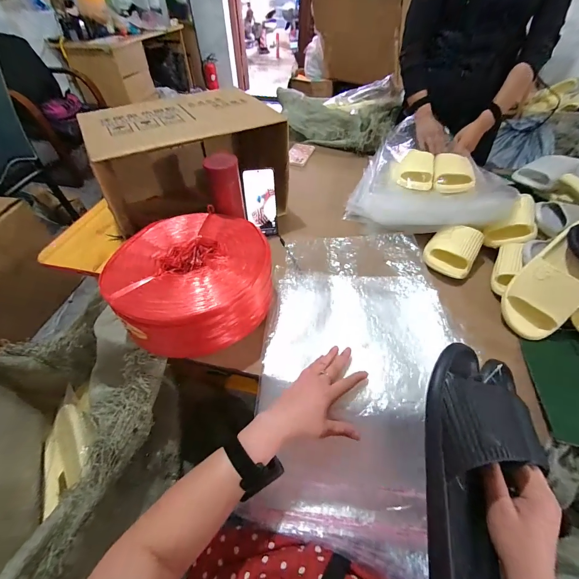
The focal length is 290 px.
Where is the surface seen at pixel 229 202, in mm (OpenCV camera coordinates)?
(-127, -184, 624)

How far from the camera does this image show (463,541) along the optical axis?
322 millimetres

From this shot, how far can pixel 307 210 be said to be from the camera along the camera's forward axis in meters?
0.83

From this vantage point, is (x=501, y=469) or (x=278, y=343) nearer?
(x=501, y=469)

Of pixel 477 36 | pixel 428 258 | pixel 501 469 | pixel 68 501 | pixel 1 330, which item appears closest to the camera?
pixel 501 469

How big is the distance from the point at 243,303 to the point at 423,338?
331 millimetres

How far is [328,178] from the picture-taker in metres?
0.98

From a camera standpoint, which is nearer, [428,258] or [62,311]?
[428,258]

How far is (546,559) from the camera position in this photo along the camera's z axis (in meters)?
0.30

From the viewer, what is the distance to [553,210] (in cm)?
72.7

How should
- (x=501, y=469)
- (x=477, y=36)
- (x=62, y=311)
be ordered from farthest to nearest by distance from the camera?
(x=62, y=311)
(x=477, y=36)
(x=501, y=469)

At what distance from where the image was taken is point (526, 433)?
1.204 feet

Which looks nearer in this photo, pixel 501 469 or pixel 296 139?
pixel 501 469

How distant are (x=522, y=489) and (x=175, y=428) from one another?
0.55 metres

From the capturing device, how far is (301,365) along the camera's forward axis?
20.54 inches

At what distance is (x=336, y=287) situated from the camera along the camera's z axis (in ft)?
2.01

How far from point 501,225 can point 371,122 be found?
2.076ft

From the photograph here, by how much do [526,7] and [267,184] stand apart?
91.1cm

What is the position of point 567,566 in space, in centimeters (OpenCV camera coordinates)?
(39.8, 39.7, 42.1)

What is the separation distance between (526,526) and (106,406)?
61.4 cm

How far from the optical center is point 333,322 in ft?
1.85

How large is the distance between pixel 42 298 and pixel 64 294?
0.10 metres

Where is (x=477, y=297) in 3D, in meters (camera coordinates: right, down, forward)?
(0.432, 0.019, 0.676)
